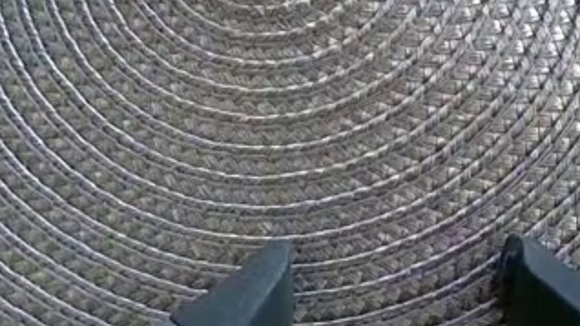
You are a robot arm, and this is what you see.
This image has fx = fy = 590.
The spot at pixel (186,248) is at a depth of 11 centimeters.
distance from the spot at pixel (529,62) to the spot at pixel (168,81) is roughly 7 centimeters
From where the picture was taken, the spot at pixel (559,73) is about 10 centimeters away.
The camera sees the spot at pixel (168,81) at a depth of 11 centimeters.
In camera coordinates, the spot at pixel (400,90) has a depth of 11 centimeters.
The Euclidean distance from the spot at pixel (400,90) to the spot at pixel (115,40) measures 5 centimeters.
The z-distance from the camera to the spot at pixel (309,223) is 11 centimeters.
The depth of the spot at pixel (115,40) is 12 centimeters.
